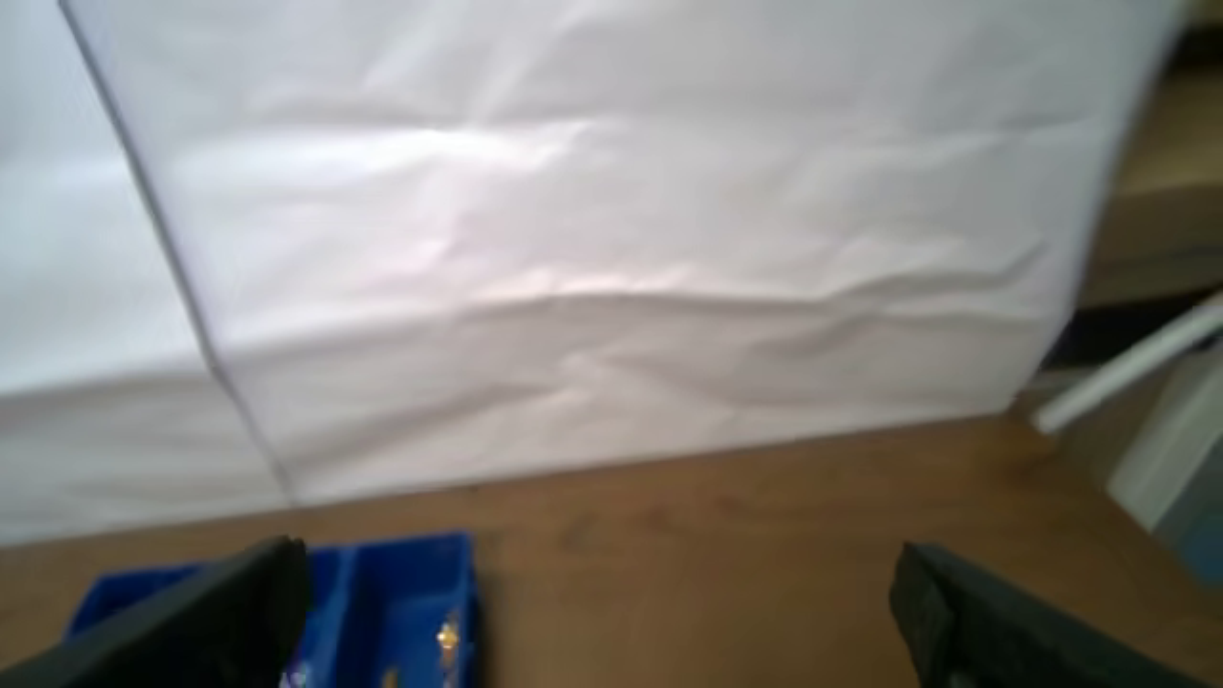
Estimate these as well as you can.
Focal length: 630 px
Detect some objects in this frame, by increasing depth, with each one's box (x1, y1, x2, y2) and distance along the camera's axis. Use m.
- white paper sheet: [69, 0, 1175, 501]; 0.498 m
- blue plastic tray: [67, 533, 476, 688]; 0.521 m
- white paper sheet: [0, 0, 285, 543]; 0.540 m

